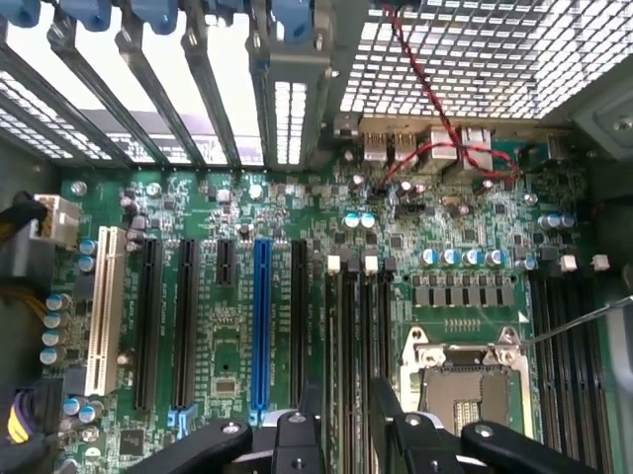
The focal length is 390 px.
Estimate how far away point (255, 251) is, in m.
0.22
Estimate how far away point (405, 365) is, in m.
0.22
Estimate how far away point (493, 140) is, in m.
0.23
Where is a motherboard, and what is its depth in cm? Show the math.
Pixel: (255, 283)
Endpoints: (52, 323), (542, 301)
Apparent span = √((542 − 52)² + (323 − 301)²) = 490 px
Real span ≈ 27.4 cm
Depth = focal length × real span / apparent span = 390 × 27.4 / 490 = 21.8 cm
